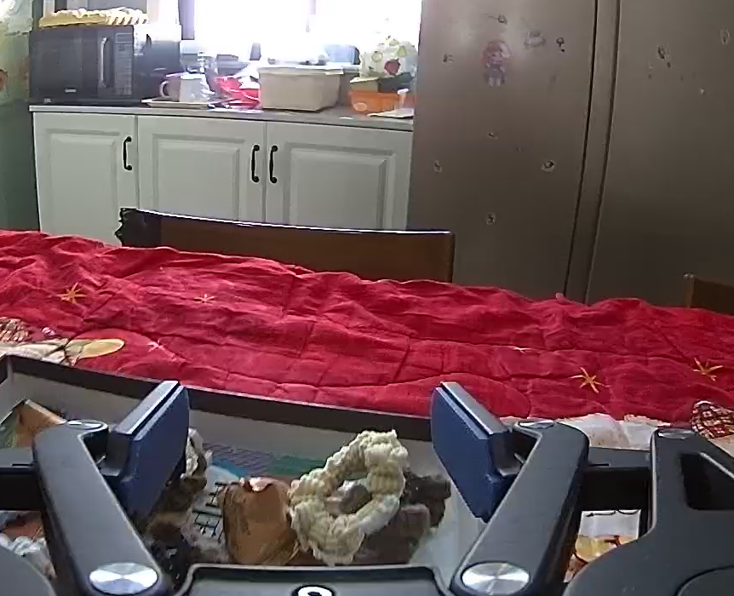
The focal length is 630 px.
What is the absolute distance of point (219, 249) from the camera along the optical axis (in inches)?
32.78

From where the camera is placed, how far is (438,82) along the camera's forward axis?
4.443 ft

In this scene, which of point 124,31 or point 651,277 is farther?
point 124,31

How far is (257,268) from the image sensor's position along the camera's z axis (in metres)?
0.64

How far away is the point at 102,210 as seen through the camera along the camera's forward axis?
2.03 meters

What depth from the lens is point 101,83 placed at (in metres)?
1.89

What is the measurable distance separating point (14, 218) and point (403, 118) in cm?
151.7

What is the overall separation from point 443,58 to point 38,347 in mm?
1125

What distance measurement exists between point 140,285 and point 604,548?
0.48 metres

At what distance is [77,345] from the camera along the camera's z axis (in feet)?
1.60

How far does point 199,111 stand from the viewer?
1851mm

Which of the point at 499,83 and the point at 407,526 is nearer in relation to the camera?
the point at 407,526

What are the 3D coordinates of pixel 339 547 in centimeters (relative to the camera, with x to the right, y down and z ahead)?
(-1.1, 11.8, 28.5)

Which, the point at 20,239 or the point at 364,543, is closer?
the point at 364,543

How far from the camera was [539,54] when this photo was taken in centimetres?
128.9

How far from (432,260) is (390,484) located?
501mm

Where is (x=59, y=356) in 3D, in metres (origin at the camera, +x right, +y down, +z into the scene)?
(-0.245, 0.051, 0.467)
